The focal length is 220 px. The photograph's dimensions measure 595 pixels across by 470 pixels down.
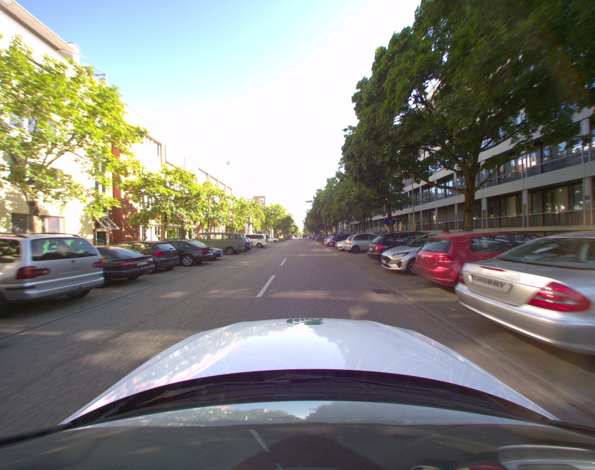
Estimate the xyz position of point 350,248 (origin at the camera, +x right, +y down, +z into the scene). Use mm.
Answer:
(3716, 1091, 17090)

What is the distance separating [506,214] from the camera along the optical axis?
66.9 ft

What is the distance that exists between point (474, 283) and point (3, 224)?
22.3 meters

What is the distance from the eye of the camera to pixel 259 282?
7383 millimetres

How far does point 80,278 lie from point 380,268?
9564mm

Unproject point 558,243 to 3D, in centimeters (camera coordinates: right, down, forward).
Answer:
(354, 14, 307)

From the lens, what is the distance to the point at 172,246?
10907 mm

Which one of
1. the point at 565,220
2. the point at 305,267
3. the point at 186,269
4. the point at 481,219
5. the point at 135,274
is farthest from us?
the point at 481,219

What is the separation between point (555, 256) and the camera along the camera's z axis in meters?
2.88

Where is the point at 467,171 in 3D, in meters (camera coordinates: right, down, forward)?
(9.00, -3.32, 12.10)

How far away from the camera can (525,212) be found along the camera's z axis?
19.0m

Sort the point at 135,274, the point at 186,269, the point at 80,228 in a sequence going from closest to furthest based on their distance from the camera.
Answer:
the point at 135,274, the point at 186,269, the point at 80,228

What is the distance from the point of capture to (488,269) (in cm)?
302

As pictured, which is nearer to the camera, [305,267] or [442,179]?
[305,267]

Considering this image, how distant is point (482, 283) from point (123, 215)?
90.0 feet

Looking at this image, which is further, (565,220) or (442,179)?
(442,179)

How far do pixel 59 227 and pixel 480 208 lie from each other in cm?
3901

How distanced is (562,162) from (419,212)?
67.9 feet

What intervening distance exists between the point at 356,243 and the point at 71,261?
1524 cm

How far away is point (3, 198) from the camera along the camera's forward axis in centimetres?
1307

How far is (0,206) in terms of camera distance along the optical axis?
1289cm

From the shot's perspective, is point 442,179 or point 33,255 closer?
point 33,255

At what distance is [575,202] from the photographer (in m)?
15.3
